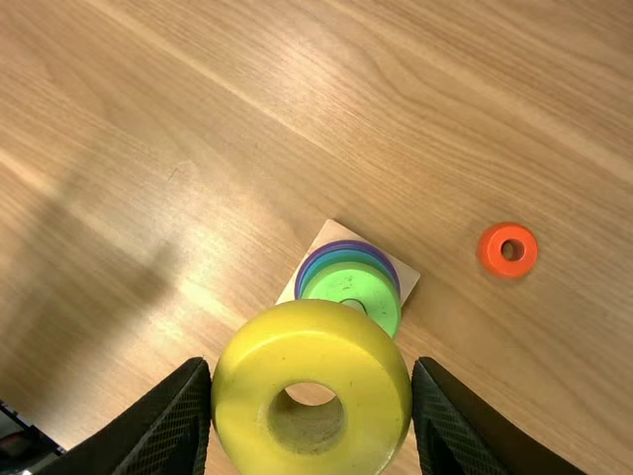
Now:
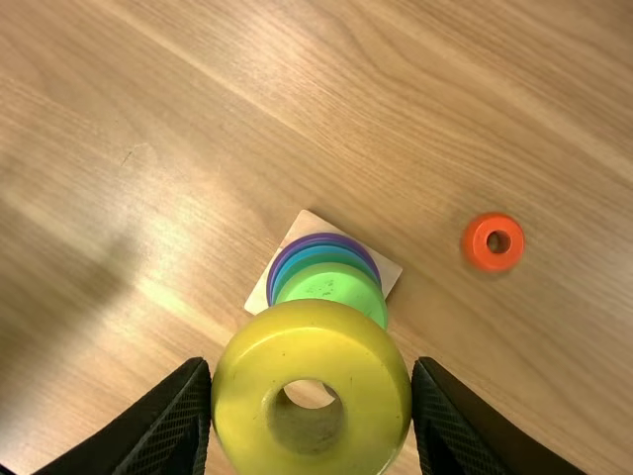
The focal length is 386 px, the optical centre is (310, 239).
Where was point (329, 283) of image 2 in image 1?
[349, 279]
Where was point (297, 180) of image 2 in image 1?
[323, 193]
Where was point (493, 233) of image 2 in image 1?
[507, 241]
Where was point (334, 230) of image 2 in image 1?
[357, 237]
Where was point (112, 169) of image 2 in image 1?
[160, 184]
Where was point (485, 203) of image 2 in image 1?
[500, 214]
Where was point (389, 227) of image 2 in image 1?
[408, 236]
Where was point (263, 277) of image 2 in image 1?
[292, 280]
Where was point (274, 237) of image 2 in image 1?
[302, 245]
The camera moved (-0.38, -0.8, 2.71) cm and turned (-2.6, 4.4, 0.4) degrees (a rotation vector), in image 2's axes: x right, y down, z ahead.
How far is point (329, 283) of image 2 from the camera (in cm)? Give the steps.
Same point in image 1: (349, 279)
Lens distortion: small
With the camera's turn undone = (349, 279) rotated by (2.6, -4.4, -0.4) degrees = (319, 261)
Disparity in y = 261 - 283 = -22 px
Pixels from centre = 261 - 239 = 22 px
Depth = (focal length * move down - pixels from centre * move ahead) / disparity = (386 * (-0.8) - 22 * 2.71) / (-22) = (-308.8 - 59.62) / (-22) = -368.42 / (-22) = 16.7 cm
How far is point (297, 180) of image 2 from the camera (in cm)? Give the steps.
Same point in image 1: (323, 193)
Lens distortion: small
With the camera's turn undone = (323, 193) rotated by (2.6, -4.4, -0.4) degrees = (293, 175)
Disparity in y = 175 - 180 = -5 px, too small to triangulate
Depth: about 29.1 cm
